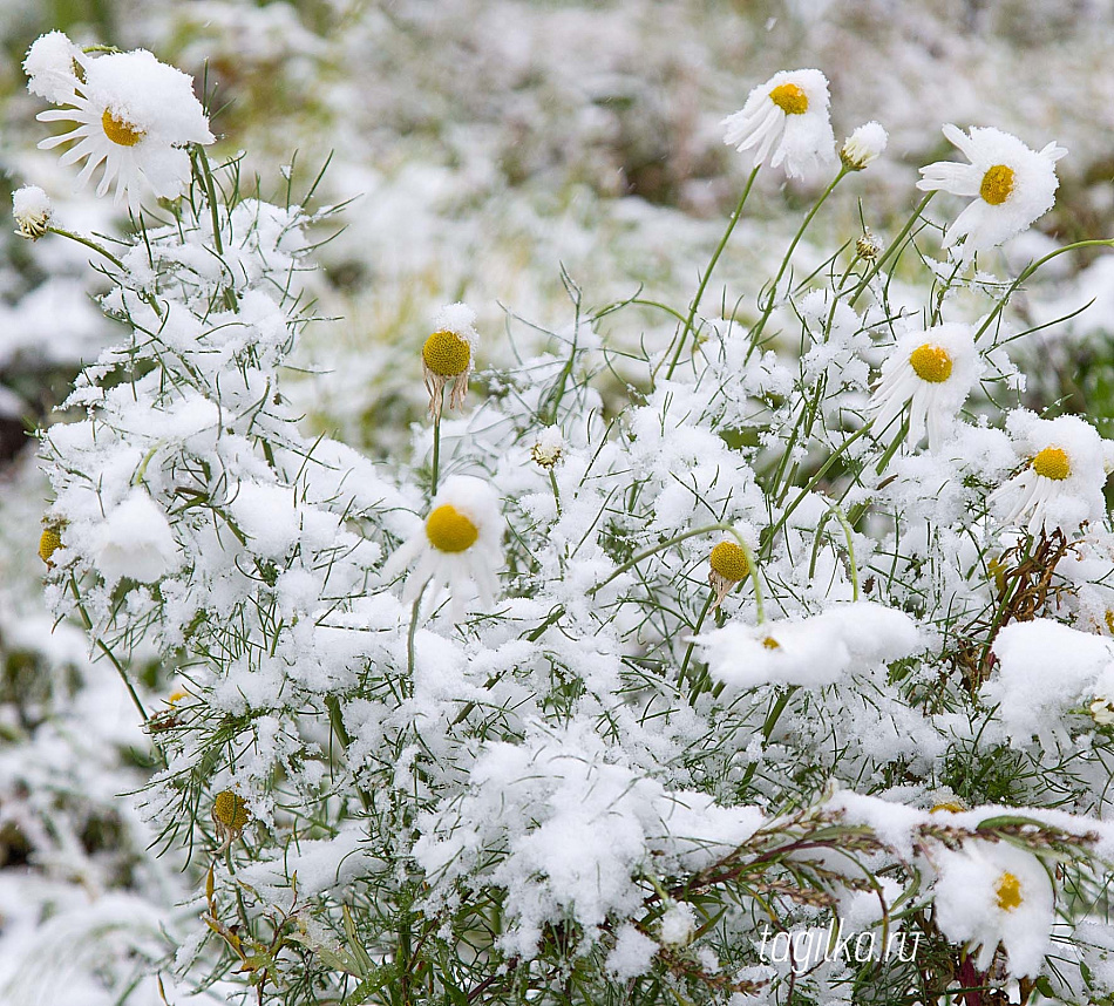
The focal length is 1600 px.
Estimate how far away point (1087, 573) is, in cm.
38.1
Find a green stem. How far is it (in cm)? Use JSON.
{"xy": [710, 276], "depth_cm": 43.0}
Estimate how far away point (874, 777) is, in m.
0.390
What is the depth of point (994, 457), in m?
0.377
